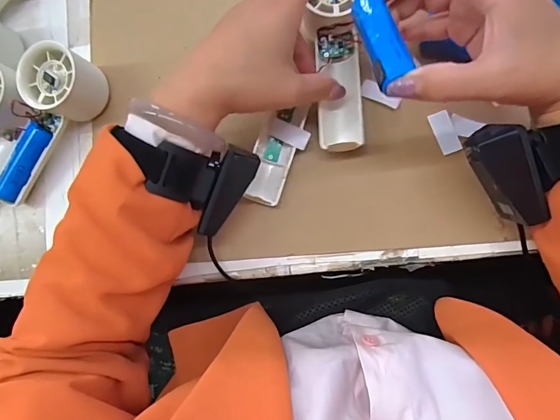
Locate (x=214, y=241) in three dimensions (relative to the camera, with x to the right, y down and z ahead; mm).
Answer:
(-57, 27, 325)

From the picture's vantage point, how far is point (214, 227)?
29.9 centimetres

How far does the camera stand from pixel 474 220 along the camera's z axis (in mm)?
316

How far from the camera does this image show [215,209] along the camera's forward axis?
28.8cm

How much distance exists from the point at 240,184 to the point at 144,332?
13.2 cm

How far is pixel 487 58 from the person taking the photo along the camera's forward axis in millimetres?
218

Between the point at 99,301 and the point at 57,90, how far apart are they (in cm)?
19.2

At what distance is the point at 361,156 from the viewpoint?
0.323 m

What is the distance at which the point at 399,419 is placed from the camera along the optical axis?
22.9 cm

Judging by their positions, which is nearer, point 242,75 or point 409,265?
point 242,75

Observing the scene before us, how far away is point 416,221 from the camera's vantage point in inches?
12.58

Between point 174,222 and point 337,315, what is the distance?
171mm

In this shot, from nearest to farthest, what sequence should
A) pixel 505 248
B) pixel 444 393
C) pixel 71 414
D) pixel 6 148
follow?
pixel 71 414, pixel 444 393, pixel 505 248, pixel 6 148

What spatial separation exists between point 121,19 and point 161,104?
0.190 m

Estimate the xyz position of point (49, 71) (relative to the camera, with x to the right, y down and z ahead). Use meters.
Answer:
(-0.196, -0.118, 0.312)

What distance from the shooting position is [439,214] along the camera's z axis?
1.045 ft

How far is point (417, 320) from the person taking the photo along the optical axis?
0.367m

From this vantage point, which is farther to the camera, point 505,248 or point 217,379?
point 505,248

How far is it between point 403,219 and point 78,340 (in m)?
0.255

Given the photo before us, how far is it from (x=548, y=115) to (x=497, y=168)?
0.041 meters

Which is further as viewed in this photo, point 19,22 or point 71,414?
point 19,22

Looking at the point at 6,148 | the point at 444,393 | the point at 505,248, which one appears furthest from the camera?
the point at 6,148

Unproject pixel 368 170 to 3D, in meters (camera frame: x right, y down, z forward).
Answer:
(0.072, -0.033, 0.322)
